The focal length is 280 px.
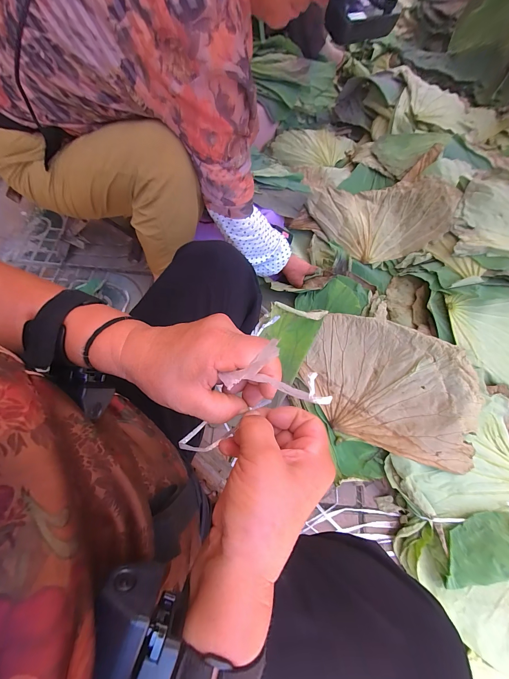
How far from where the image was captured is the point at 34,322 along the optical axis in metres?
0.212

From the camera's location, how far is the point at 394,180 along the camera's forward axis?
0.882 meters

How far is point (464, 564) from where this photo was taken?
1.762ft

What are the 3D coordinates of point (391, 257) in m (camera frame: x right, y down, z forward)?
(0.397, -0.236, 0.797)

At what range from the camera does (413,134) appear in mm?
958

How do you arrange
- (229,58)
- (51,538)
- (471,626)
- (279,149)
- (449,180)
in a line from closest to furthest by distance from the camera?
(51,538) → (229,58) → (471,626) → (449,180) → (279,149)

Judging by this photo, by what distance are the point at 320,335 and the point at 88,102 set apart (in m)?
0.628

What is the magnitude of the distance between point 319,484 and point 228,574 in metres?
0.070

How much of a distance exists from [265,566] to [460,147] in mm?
1216

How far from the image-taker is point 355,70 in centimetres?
122.8

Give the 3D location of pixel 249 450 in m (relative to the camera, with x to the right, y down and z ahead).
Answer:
(-0.003, 0.070, 0.175)

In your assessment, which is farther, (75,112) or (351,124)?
(351,124)

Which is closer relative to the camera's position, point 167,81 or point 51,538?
point 51,538

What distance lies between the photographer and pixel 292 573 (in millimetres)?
296

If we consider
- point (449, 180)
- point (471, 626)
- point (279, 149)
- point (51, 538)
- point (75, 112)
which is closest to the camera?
point (51, 538)

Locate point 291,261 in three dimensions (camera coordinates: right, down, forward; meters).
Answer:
(0.101, -0.215, 0.763)

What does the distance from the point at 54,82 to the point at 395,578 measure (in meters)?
0.812

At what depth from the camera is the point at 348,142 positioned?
3.489 ft

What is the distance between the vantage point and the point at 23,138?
497mm

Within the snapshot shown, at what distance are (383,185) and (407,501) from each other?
89.9 cm

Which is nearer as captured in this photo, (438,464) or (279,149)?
(438,464)

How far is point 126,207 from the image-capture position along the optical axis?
1.885 ft

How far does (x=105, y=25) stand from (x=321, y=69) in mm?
1355
